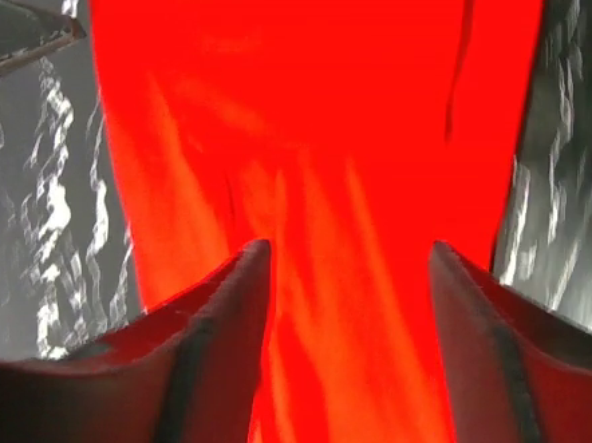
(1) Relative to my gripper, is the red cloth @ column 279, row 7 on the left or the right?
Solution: left
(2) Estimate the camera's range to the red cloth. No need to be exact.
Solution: 249 mm
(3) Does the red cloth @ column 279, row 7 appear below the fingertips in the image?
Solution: no
